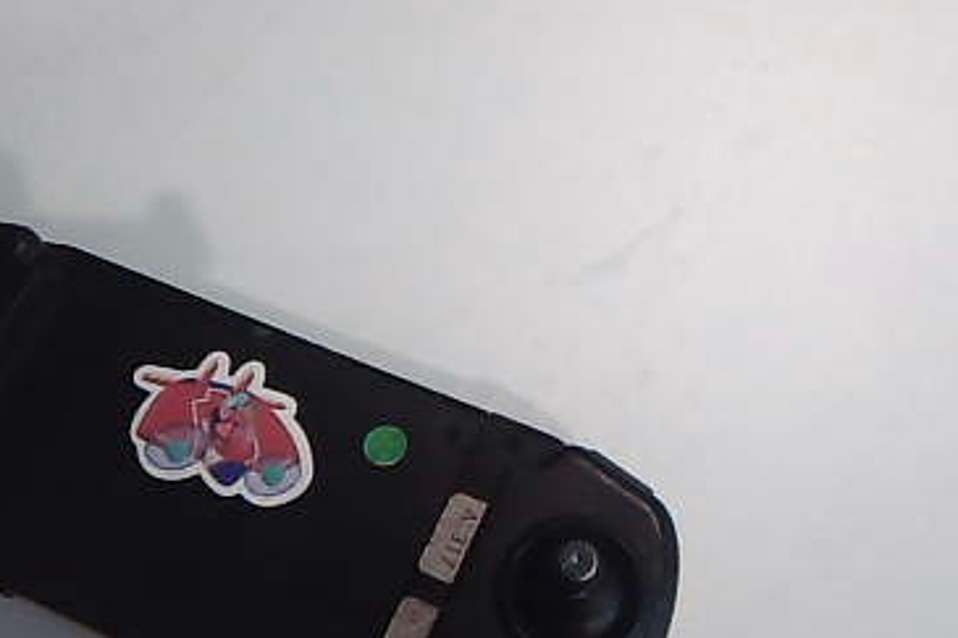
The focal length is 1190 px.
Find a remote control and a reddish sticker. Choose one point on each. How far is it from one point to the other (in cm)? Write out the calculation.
Remote control: at (429, 581), depth ≈ 25.1 cm
Reddish sticker: at (208, 424), depth ≈ 27.1 cm
Offset in the image plane ≈ 6.0 cm
Depth offset = 27.1 - 25.1 = 2.0 cm
Total distance = sqrt(offset in the image plane^2 + depth offset^2) = sqrt(6.0^2 + 2.0^2) = 6.3 cm
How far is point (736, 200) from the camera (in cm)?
31.2
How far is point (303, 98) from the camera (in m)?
0.339
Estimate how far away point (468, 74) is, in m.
0.336
